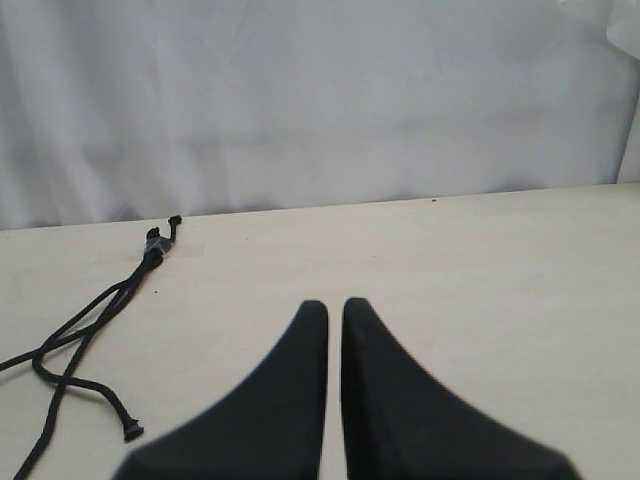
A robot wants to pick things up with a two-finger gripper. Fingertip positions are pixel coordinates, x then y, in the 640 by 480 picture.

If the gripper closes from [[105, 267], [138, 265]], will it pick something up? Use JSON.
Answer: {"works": false, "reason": "misses"}

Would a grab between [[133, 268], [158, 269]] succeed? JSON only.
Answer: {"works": true}

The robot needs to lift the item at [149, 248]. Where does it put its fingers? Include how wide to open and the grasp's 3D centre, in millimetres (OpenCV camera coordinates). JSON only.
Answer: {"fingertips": [[130, 271], [156, 271]], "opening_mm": 34, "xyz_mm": [-213, 62, 603]}

